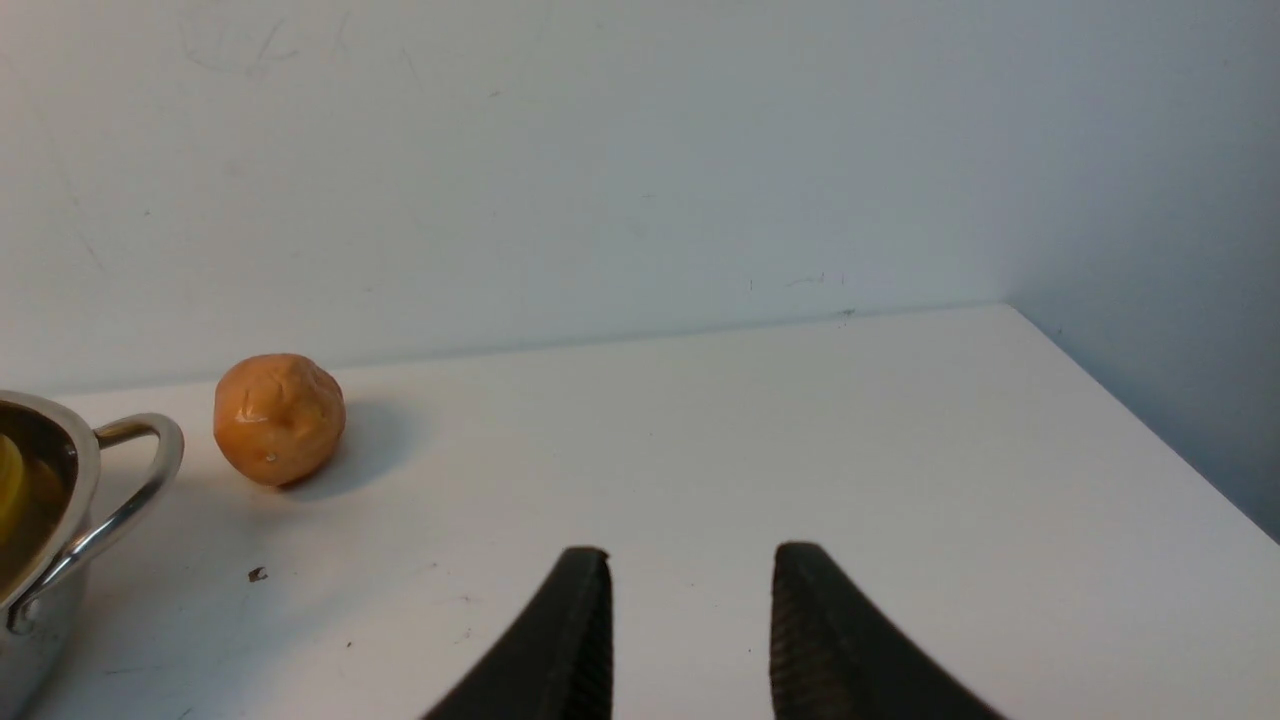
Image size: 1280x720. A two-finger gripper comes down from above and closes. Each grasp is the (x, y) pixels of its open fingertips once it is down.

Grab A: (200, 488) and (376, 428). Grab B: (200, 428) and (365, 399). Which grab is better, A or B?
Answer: B

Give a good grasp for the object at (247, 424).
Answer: [[194, 450], [365, 403]]

